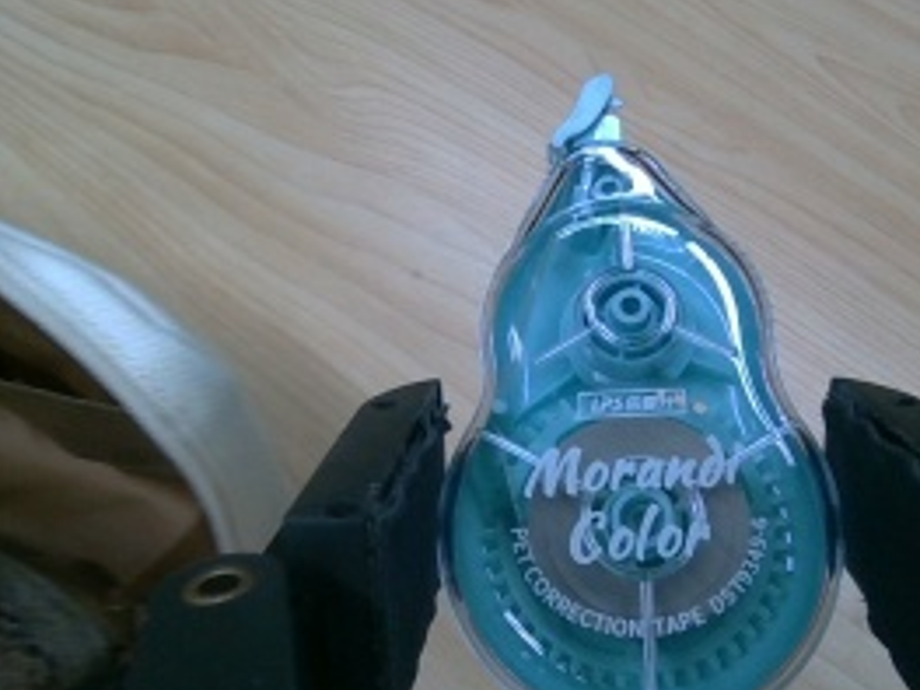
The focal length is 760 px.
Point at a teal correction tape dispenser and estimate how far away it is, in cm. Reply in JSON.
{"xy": [638, 541], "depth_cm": 8.3}
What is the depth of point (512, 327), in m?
0.090
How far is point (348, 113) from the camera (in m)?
0.293
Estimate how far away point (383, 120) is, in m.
0.292
